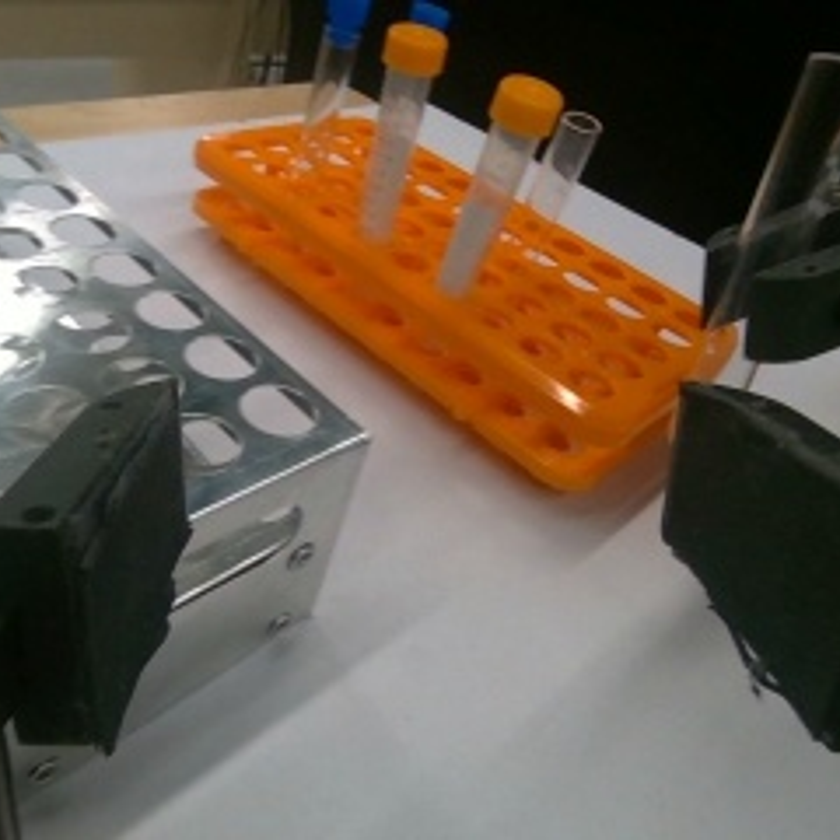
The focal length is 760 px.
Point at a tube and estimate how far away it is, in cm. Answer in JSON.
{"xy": [526, 99], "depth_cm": 23.7}
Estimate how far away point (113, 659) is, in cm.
7.7
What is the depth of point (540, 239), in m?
0.35
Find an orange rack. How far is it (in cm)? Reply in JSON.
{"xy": [554, 358], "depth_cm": 28.5}
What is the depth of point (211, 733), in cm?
19.5
